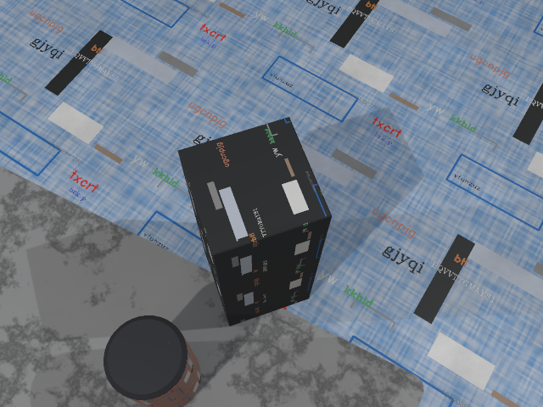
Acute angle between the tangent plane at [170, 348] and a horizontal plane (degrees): 0
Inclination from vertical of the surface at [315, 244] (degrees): 0
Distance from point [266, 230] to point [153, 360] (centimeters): 15.1
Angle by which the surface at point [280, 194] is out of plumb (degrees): 90
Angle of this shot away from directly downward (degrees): 24
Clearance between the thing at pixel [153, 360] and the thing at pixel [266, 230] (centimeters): 4.4
